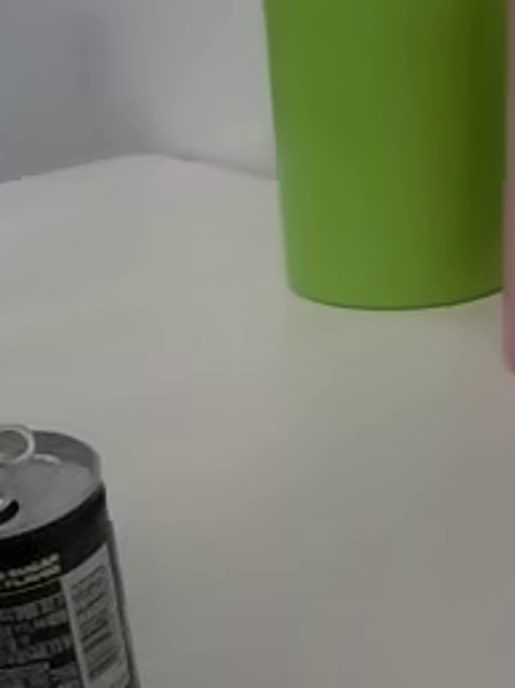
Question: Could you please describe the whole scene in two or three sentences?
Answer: A pale, smooth surface fills most of the view, with a dark drink can partly visible at the lower left. A bright green, tapered container stands near the top right, cut off by the top of the photo. A sliver of a pink object shows at the right edge.

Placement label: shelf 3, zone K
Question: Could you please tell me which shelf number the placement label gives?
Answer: The label gives shelf 3.

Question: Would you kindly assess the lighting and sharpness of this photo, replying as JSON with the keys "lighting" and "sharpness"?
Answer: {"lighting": "dim and soft", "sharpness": "somewhat blurry"}

Question: Between the aluminum can at pixel column 25, row 652 and the lime green bin at pixel column 386, row 99, what's the distance? Use cm. Format: JSON
Answer: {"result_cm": 44.3}

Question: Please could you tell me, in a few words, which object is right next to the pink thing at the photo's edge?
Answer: The green container

